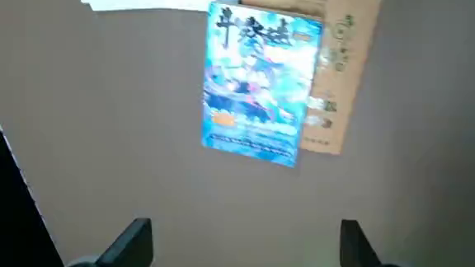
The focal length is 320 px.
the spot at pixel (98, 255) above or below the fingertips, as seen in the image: Below.
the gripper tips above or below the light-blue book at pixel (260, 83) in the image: Below.
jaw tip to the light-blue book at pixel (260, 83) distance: 11.4 inches.
